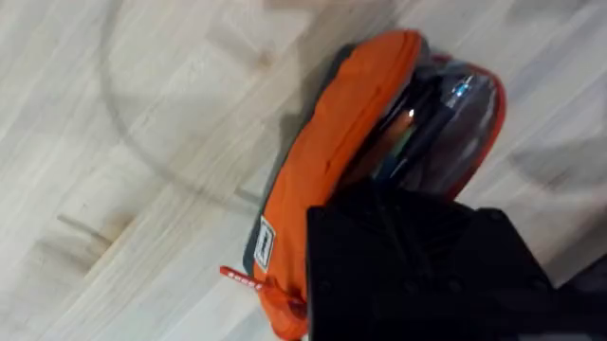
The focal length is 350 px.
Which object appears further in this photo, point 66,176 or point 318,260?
point 66,176

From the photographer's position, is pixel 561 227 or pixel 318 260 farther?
pixel 561 227

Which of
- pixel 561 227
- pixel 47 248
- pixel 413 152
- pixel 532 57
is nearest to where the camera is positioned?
pixel 413 152

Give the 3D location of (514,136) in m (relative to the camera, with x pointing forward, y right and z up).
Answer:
(0.280, 0.174, 0.030)

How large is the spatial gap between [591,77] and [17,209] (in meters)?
0.459

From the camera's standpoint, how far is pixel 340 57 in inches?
9.77

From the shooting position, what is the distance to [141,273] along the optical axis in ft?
0.981

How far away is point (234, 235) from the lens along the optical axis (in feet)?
0.959

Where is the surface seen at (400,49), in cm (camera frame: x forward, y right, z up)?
(18.3, 5.3, 6.6)

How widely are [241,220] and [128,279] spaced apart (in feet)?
0.375

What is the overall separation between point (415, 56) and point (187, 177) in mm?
186

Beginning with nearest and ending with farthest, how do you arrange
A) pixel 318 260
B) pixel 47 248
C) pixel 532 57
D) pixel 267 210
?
pixel 318 260, pixel 267 210, pixel 532 57, pixel 47 248

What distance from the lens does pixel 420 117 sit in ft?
0.625

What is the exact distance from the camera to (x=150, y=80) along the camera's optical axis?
24.4cm

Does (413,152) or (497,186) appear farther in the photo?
(497,186)

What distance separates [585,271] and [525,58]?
0.222 meters

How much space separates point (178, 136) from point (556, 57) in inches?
11.45

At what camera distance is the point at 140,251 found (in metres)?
0.291

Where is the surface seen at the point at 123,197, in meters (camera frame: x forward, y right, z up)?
(0.273, -0.140, -0.018)

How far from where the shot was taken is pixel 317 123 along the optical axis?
0.669 ft

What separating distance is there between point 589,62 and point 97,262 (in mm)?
425

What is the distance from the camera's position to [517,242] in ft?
0.454

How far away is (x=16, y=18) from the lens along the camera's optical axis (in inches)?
8.87
